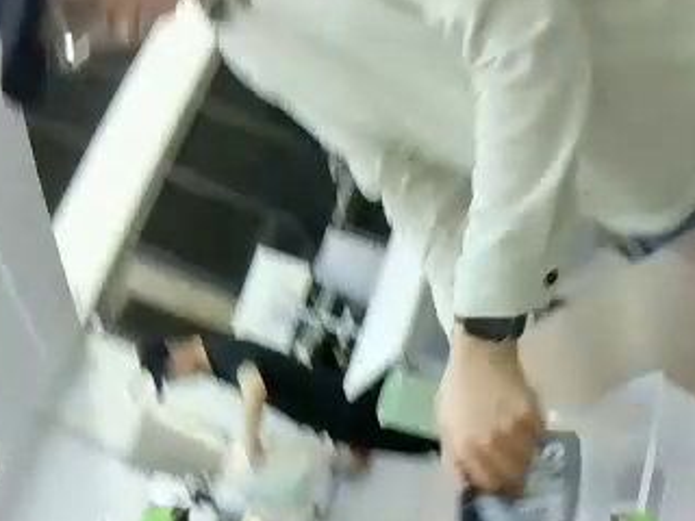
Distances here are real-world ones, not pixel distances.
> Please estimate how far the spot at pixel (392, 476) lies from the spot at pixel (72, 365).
2.47 m
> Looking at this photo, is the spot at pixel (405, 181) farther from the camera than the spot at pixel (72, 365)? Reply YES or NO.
NO
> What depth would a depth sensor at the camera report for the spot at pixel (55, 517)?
4.92 m
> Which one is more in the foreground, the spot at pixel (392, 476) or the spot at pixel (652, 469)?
the spot at pixel (652, 469)
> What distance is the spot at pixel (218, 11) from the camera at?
0.84 m
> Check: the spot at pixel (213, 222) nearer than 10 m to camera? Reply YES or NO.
YES
